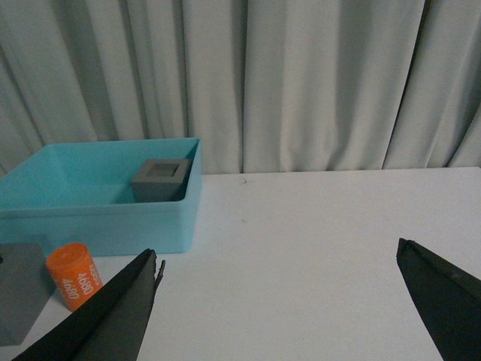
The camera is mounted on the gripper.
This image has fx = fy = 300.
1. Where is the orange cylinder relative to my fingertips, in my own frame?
left by 8.2 inches / down by 7.4 inches / forward by 7.0 inches
